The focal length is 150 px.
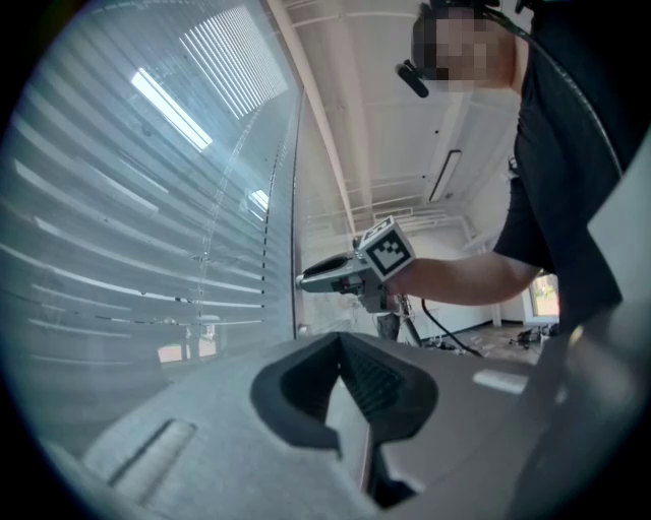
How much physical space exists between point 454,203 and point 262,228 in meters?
4.46

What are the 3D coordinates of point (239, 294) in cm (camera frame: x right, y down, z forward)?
(-10.9, 4.5, 17.1)

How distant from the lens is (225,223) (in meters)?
0.16

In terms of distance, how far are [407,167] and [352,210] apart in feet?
5.22

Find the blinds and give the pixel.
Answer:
(131,233)

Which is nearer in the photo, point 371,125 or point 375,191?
point 371,125

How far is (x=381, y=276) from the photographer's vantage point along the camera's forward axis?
8.39 inches

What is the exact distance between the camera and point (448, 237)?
3246 millimetres

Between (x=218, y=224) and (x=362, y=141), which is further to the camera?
(x=362, y=141)

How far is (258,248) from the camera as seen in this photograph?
0.22 metres

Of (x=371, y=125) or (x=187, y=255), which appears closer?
(x=187, y=255)

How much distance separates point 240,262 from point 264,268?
1.90 inches

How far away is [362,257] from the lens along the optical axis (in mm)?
231

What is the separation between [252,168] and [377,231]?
23.1cm

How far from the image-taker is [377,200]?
3431 mm

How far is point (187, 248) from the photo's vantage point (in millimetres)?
114

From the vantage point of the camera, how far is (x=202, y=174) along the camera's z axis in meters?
0.13

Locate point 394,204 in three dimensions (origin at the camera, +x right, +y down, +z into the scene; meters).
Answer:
(1.600, -1.289, 3.464)
